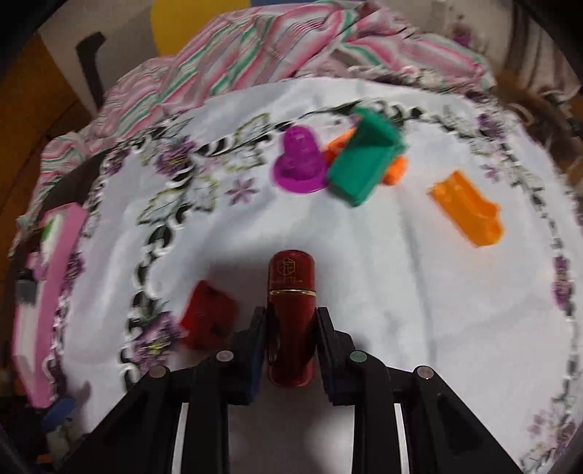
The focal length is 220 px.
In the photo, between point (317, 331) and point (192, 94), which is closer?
point (317, 331)

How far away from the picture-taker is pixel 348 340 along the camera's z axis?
0.298 ft

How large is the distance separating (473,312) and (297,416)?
141 mm

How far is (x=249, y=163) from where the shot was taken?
0.654 feet

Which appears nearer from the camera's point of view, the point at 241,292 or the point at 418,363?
the point at 418,363

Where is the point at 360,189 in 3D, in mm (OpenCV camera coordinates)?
(51, -48, 151)

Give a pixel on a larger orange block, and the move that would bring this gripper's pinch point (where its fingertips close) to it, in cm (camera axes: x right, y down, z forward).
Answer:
(468, 212), offset (13.6, -6.9, -0.1)

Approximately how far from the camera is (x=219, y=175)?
0.199m

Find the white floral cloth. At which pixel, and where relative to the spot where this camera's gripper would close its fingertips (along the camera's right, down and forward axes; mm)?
[364, 255], offset (51, -36, 20)

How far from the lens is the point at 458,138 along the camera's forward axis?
0.597 feet

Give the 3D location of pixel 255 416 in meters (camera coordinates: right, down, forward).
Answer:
(-0.022, 0.102, 0.114)

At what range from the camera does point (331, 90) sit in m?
0.230

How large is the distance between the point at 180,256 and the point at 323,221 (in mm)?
119

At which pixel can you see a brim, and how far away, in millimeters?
[300,185], 181 millimeters

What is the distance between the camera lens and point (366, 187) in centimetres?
15.1

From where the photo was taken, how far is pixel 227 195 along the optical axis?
0.188 m

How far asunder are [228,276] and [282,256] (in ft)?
0.198

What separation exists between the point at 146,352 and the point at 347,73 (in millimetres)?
431

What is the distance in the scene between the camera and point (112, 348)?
0.466ft

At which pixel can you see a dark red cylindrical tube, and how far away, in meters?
(290, 292), 0.109 meters

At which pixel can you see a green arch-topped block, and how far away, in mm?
(364,160), 141 mm

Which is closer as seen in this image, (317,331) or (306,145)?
(317,331)
